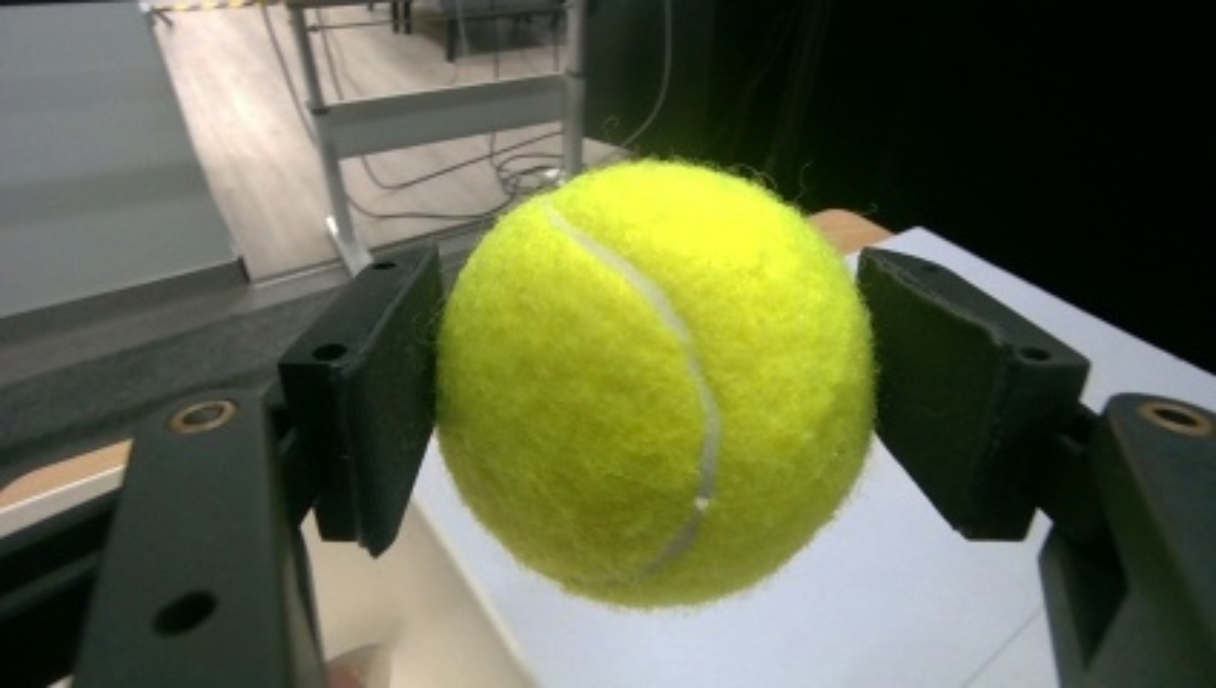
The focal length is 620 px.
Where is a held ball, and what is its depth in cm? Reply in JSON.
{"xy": [655, 379], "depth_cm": 8.0}
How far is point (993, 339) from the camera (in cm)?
7.9
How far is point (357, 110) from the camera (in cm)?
159.1
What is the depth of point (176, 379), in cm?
137.9
